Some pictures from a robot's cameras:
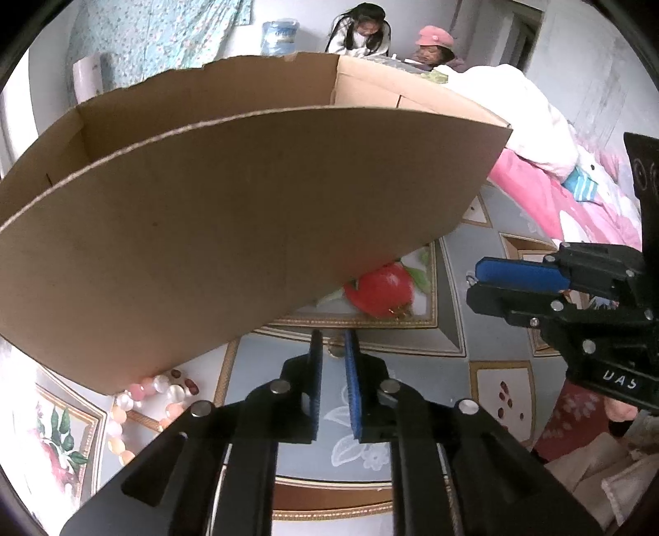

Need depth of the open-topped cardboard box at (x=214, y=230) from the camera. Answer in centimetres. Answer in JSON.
{"value_cm": 6.4}
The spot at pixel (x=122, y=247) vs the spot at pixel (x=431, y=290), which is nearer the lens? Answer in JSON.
{"value": "spot at pixel (x=122, y=247)"}
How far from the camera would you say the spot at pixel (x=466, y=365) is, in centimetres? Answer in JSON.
{"value_cm": 13.4}
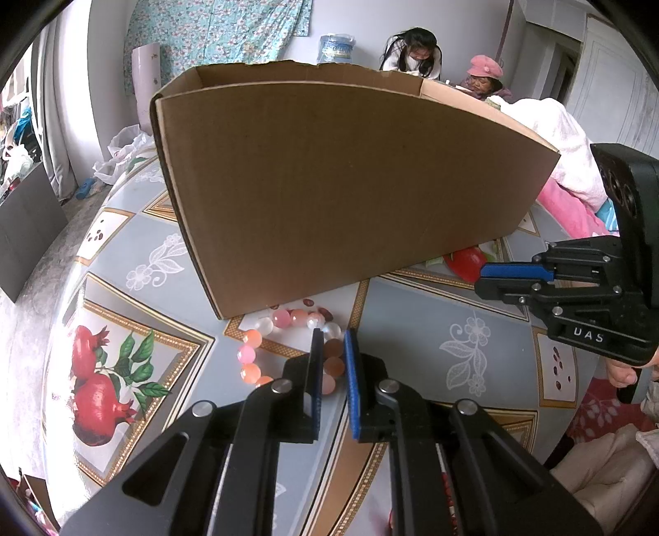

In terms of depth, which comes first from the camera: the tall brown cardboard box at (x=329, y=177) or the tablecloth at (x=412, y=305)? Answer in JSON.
{"value": "tall brown cardboard box"}
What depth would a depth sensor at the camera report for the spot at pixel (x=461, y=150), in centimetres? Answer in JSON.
{"value_cm": 9.4}
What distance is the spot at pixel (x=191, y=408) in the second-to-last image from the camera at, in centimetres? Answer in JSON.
{"value_cm": 6.2}
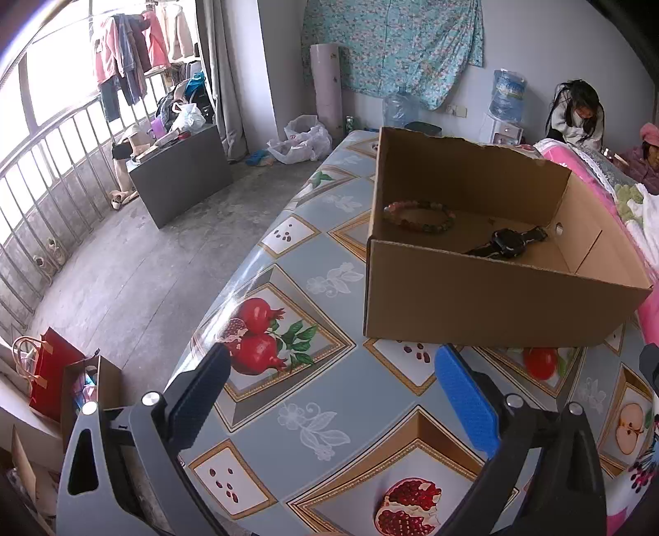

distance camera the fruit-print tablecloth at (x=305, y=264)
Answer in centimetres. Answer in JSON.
{"value_cm": 27.4}
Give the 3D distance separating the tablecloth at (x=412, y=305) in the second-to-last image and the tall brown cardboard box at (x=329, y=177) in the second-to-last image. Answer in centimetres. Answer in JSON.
{"value_cm": 9.8}
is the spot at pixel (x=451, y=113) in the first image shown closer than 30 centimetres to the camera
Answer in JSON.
{"value": true}
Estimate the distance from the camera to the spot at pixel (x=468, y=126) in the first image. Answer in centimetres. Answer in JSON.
{"value_cm": 8.6}
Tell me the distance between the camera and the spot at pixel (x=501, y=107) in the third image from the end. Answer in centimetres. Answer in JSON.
{"value_cm": 35.1}
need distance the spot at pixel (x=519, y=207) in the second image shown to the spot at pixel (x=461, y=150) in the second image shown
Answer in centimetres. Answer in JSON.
{"value_cm": 13.8}
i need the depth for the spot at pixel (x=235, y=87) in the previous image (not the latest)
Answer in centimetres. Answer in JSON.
{"value_cm": 4.7}
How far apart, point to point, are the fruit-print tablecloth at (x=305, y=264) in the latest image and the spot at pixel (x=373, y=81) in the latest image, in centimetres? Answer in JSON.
{"value_cm": 187.1}
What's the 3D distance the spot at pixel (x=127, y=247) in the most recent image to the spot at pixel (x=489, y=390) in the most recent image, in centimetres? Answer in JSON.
{"value_cm": 160.6}
